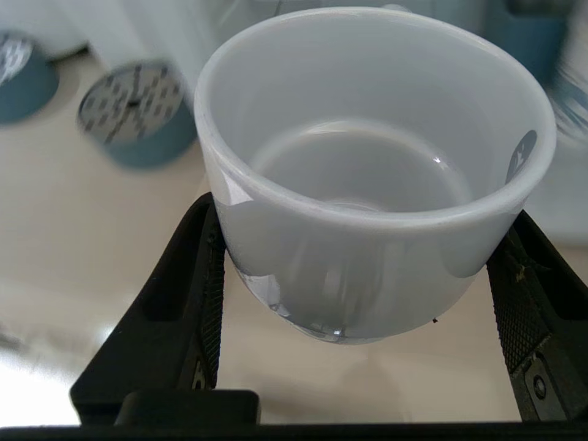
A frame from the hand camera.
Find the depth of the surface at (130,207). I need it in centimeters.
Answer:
approximately 43.4 centimeters
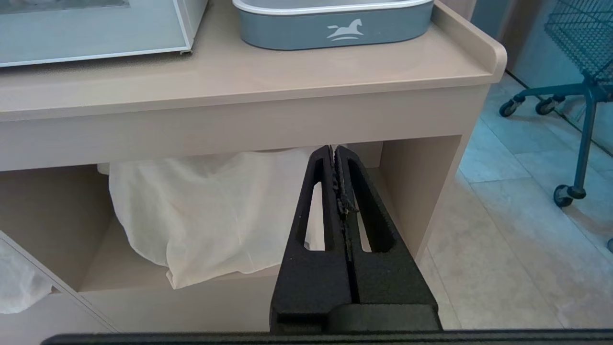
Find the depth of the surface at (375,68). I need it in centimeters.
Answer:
approximately 43.2 centimeters
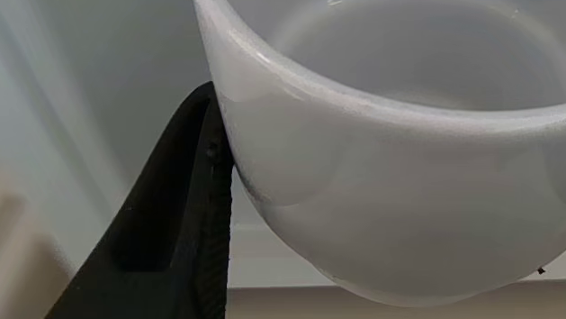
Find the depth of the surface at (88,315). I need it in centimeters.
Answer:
approximately 7.5 centimeters
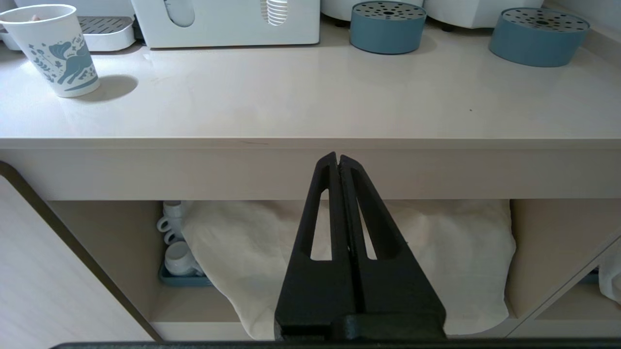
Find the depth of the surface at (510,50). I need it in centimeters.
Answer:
approximately 47.6 centimeters
